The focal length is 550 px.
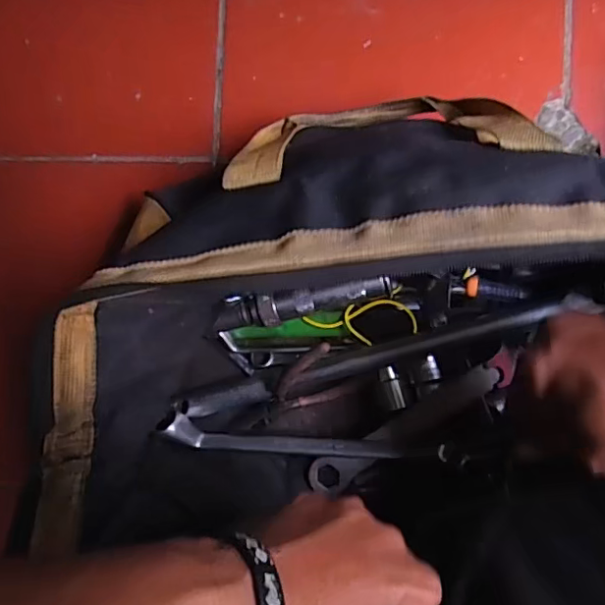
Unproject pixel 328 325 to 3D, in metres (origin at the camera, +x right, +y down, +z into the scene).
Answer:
(0.021, 0.019, 0.441)

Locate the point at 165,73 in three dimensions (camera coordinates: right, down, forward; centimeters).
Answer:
(-12.7, -21.3, 51.1)

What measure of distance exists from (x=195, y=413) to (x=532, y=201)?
1.016 feet

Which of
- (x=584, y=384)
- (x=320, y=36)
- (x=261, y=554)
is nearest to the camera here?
(x=261, y=554)

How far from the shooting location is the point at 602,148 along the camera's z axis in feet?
1.511

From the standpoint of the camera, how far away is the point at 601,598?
26.7 cm

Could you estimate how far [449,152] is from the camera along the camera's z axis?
0.322 m

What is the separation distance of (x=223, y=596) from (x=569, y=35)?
1.636 ft

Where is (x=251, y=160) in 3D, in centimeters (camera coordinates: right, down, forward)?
(-3.3, -9.3, 36.1)

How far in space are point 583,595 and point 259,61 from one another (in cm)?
46.4

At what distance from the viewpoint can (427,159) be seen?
0.321 metres

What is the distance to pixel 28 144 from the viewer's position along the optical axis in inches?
20.34

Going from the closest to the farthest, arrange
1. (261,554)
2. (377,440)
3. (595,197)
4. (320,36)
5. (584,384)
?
(261,554)
(584,384)
(595,197)
(377,440)
(320,36)

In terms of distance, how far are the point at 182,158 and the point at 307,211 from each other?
0.742 ft

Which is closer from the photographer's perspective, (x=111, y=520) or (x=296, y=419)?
(x=111, y=520)

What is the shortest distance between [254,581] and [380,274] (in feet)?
0.847

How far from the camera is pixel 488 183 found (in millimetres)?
304

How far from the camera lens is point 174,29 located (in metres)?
0.508

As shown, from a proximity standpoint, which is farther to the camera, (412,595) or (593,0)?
(593,0)

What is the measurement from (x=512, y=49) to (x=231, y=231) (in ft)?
1.025

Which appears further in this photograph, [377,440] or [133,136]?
[133,136]

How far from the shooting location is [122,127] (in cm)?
51.4

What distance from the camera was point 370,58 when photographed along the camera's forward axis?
1.595 ft
